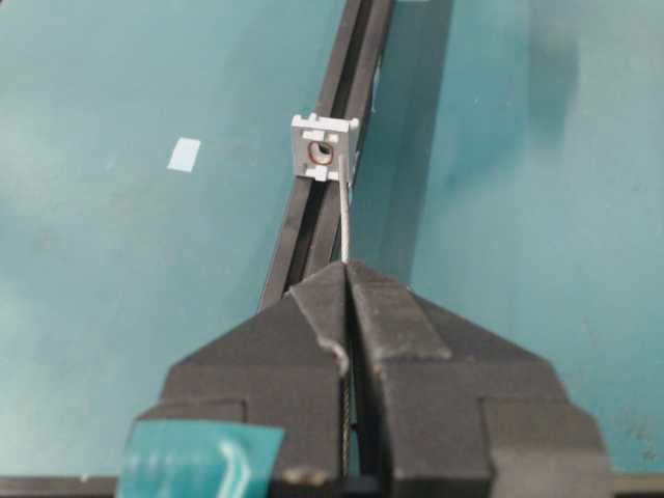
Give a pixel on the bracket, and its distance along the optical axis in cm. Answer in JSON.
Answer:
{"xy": [325, 153], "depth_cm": 22.9}

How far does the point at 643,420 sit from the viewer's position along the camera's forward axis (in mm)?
230

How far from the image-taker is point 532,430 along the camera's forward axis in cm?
7.5

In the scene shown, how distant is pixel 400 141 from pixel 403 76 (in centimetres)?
4.1

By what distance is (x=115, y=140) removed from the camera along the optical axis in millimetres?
301

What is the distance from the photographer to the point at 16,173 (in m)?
0.292

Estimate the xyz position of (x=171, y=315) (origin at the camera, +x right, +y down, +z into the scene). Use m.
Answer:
(-0.059, 0.021, 0.254)

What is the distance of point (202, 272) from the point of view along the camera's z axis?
0.264m

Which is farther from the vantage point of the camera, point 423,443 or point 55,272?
point 55,272

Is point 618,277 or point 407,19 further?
point 407,19

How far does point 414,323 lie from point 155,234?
0.630 ft

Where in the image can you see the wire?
(344, 220)

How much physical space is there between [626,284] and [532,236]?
3.9 centimetres

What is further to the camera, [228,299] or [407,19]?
[407,19]

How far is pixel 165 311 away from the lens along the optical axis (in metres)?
0.256

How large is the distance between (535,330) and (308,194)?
0.098 metres

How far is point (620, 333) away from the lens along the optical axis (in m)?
0.248

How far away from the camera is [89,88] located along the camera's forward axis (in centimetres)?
31.8

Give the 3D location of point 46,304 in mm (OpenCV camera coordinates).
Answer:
(-108, 17, 258)
